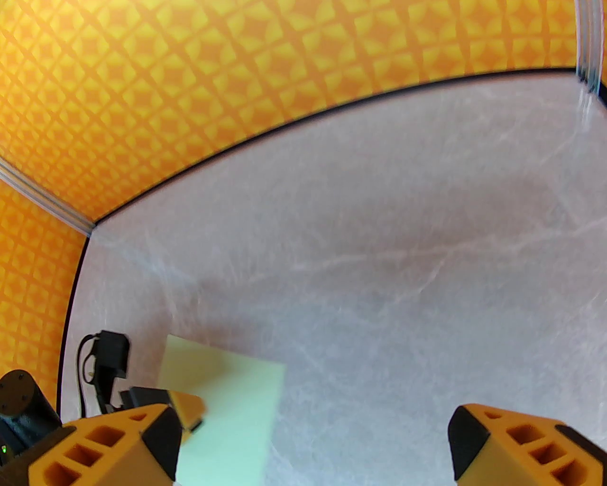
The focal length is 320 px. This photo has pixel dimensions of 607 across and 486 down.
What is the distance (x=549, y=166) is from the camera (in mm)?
254

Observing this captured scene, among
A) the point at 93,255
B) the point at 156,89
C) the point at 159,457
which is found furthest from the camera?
the point at 93,255

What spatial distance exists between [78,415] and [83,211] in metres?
0.532

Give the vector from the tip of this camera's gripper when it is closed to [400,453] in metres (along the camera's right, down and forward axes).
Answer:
(0.077, 0.115, 0.136)

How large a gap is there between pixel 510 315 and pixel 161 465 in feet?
0.888

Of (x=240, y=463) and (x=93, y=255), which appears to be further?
(x=93, y=255)

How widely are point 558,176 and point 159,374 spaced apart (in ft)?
1.815

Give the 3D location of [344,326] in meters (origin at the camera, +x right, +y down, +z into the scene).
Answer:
(0.035, 0.062, 0.300)

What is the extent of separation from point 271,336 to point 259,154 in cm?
28.5

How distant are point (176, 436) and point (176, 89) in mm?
494

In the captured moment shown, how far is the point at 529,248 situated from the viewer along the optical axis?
241 mm

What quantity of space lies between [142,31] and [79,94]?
186mm

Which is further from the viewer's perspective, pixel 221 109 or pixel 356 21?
pixel 221 109

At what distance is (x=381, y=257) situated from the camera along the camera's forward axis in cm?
31.1

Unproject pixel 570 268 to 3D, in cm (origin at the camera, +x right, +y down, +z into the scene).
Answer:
(24.2, 0.7, 21.3)

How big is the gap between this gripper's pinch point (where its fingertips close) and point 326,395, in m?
0.204

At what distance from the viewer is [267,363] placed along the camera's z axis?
0.320m

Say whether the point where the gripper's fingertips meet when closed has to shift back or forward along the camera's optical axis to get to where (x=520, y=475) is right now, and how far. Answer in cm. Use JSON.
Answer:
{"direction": "back", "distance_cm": 4.3}

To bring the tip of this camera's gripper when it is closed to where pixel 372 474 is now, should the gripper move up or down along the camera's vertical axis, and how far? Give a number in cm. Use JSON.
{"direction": "down", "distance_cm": 13.8}

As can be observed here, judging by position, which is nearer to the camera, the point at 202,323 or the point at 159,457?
the point at 159,457

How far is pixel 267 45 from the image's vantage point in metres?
0.356

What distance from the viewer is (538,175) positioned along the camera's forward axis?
259 mm

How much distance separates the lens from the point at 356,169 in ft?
1.216

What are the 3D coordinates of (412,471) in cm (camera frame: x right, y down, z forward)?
(8.9, 17.8, 21.3)

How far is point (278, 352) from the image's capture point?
320 mm

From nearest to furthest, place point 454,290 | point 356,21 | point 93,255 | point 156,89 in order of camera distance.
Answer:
point 454,290 < point 356,21 < point 156,89 < point 93,255

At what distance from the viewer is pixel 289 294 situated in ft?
1.123
